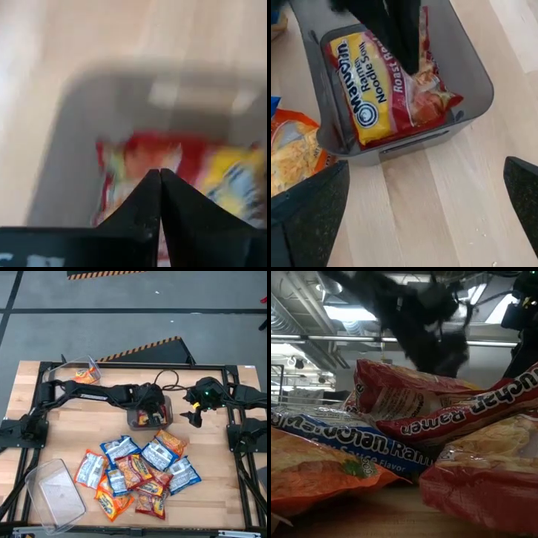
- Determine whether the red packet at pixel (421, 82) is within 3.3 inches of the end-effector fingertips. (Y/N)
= N
